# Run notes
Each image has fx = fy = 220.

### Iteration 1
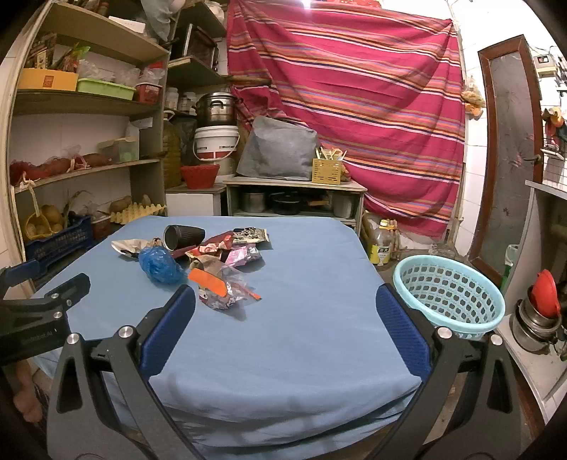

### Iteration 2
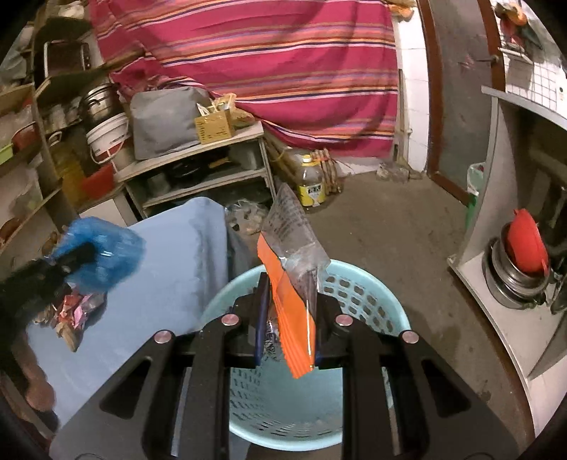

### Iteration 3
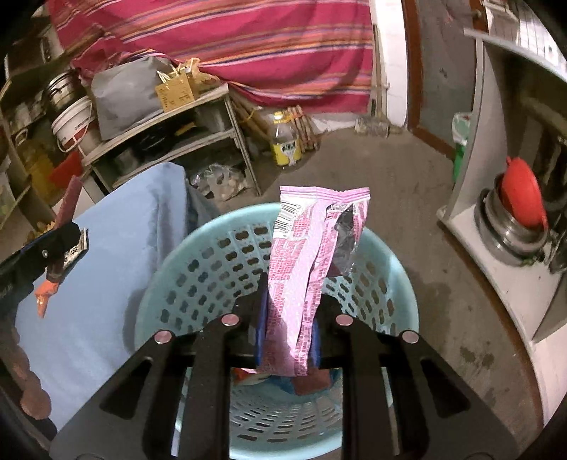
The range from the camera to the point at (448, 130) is 973 millimeters.
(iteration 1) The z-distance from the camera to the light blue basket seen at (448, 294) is 385 millimeters.
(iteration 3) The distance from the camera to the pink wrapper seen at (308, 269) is 97 millimeters.
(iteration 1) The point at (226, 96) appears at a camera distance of 1170 millimeters.
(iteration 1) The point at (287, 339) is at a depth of 244 millimeters.
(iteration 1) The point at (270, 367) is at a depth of 203 millimeters.
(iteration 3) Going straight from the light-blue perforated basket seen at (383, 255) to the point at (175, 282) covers 214 millimeters.
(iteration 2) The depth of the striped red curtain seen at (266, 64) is 980 millimeters.
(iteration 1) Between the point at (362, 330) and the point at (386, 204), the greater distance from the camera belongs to the point at (386, 204).
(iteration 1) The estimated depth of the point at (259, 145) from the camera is 1190 millimeters.
